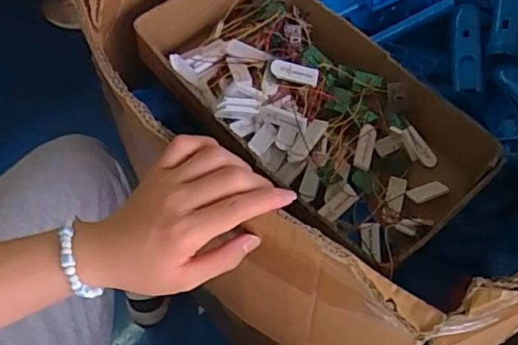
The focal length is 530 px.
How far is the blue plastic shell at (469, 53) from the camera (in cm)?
75.7
